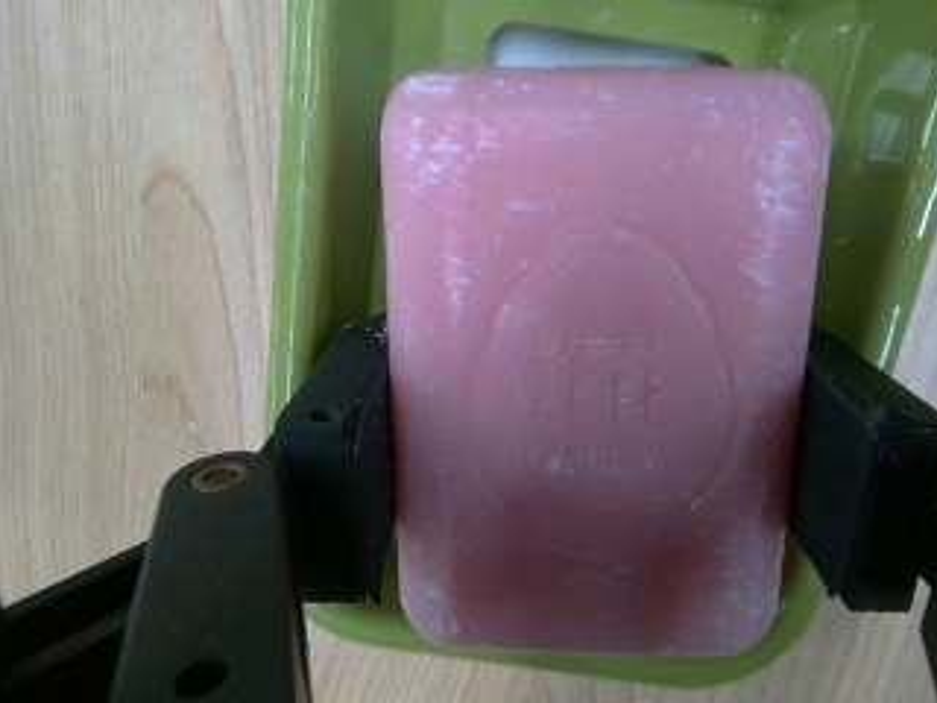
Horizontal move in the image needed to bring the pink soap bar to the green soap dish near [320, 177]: left.
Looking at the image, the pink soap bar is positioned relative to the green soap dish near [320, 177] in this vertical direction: down.
